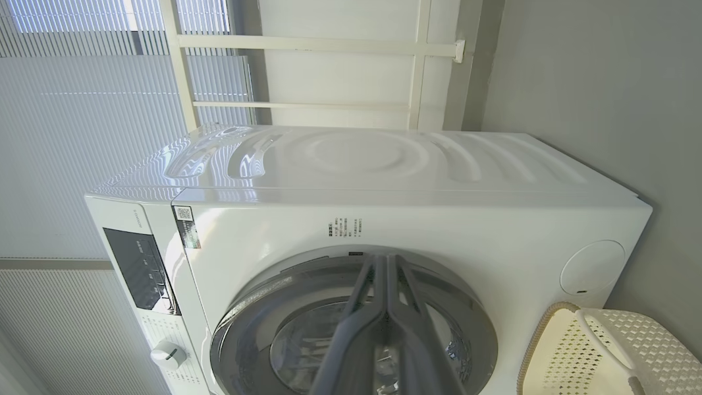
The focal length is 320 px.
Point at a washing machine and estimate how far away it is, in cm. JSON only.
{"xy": [246, 219], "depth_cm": 41.7}
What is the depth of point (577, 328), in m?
0.522
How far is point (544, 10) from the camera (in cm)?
75.8
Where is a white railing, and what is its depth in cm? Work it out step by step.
Position in the image: (416, 48)
Edges: (168, 52), (463, 52)
Span in the image = 463 − 168 = 295 px
Actual span ≈ 96.6 cm
Distance from the camera = focal length × actual span ÷ span in the image = 320 × 96.6 ÷ 295 = 104.8 cm
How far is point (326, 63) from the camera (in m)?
1.137
